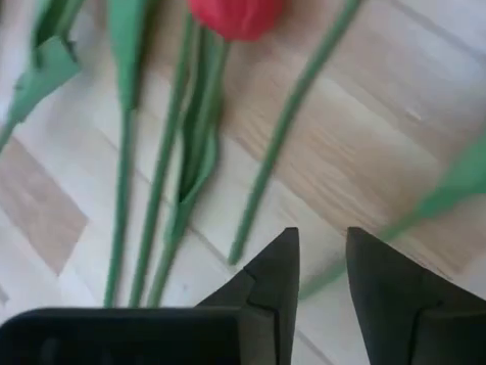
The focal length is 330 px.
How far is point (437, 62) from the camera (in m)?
0.112
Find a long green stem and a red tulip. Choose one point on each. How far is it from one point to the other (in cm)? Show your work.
Long green stem: at (334, 36), depth ≈ 12.4 cm
Red tulip: at (241, 17), depth ≈ 11.2 cm
Gap in the image plane ≈ 3.3 cm
Depth gap = 12.4 - 11.2 = 1.2 cm
Straight-line distance = sqrt(gap in the image plane^2 + depth gap^2) = sqrt(3.3^2 + 1.2^2) = 3.5 cm
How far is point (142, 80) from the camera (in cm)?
15.8
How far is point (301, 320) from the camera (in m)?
0.137
